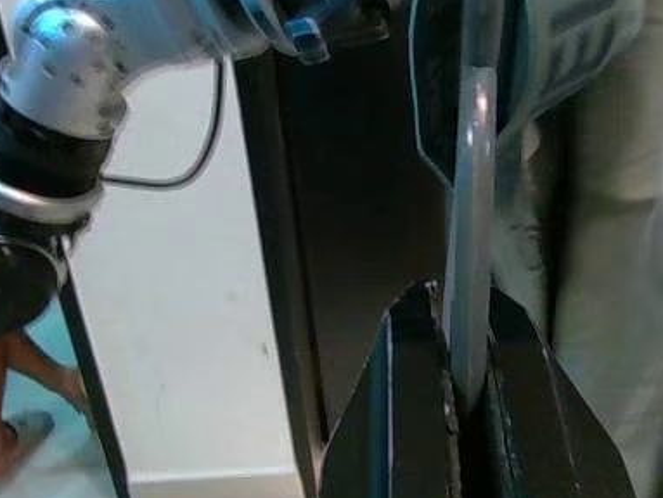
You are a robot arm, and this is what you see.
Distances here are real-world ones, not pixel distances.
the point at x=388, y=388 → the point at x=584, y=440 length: 2.0 cm
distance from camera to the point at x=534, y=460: 6.7 cm
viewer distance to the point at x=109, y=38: 31.8 cm
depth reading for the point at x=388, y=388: 7.5 cm
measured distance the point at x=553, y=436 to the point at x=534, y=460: 0.4 cm
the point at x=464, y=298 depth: 8.0 cm
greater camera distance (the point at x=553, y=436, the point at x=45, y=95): the point at x=45, y=95
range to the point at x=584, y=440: 7.0 cm
